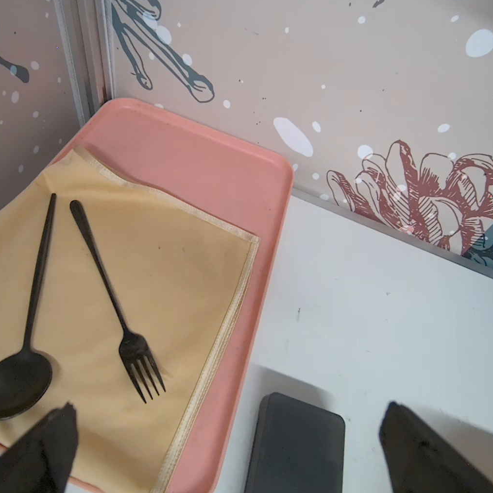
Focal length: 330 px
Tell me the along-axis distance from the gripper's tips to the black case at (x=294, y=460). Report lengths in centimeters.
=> 8.8
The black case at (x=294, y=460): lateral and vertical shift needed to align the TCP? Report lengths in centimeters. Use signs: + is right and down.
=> 4.9, 16.9
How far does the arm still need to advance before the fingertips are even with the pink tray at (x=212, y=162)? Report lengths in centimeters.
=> 36.1
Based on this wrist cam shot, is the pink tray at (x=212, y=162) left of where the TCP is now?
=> yes
